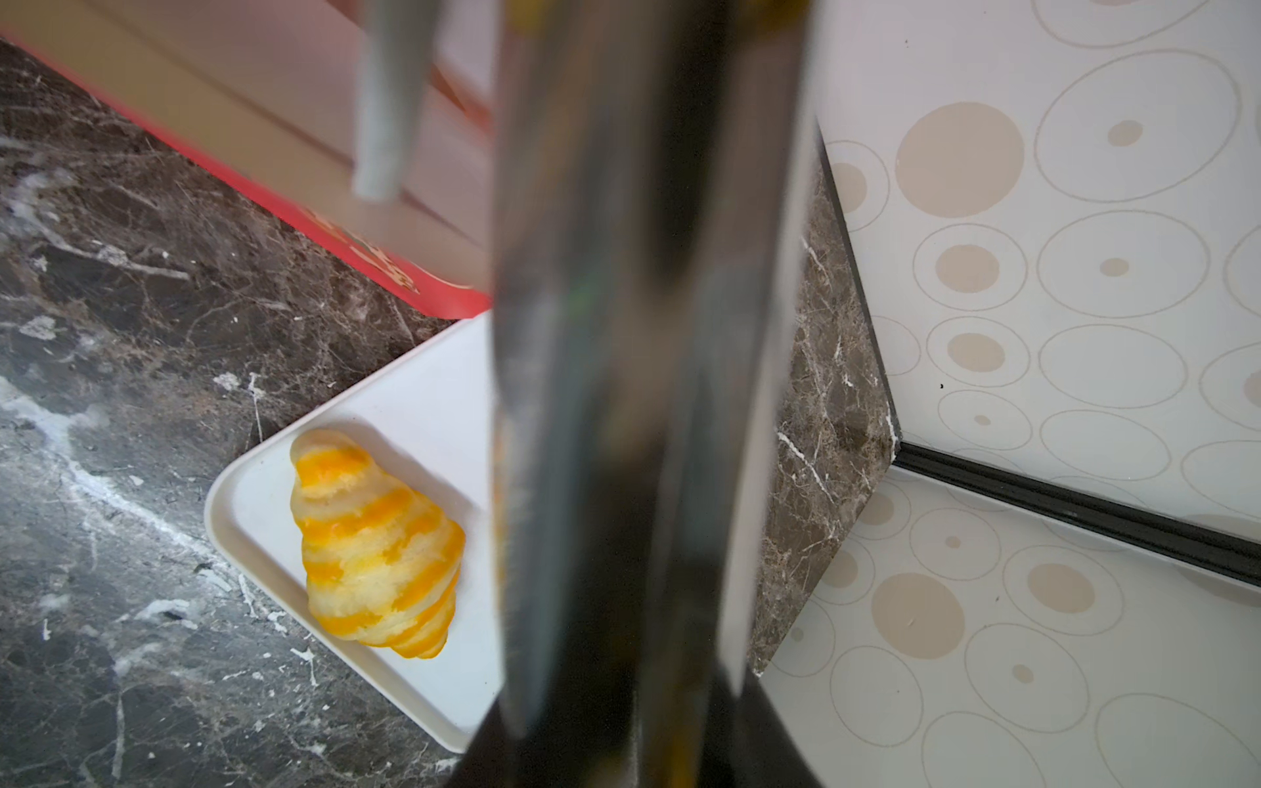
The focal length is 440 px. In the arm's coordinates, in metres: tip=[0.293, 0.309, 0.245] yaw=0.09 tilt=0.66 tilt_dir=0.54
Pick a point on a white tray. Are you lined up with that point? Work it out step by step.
White tray: at (414, 414)
Going straight down, the gripper lands at: (426, 413)
Offset right in the image ≈ -0.008 m
Offset up in the image ≈ 0.001 m
Image right, in the arm's axes = (cos(yaw), sin(yaw)) = (cos(0.09), sin(0.09)) = (0.996, 0.090)
Image up, in the arm's axes = (-sin(yaw), cos(yaw)) = (-0.090, 0.996)
Move = offset right × image right + offset up × image up = -0.008 × (0.996, 0.090) + 0.001 × (-0.090, 0.996) = (-0.008, 0.000) m
Goal = tip + move = (0.293, 0.309) + (-0.008, 0.000) = (0.285, 0.309) m
Distance to move = √((-0.008)² + 0.000²) = 0.008 m
Lined up (within 0.02 m)? 0.008 < 0.02, so yes
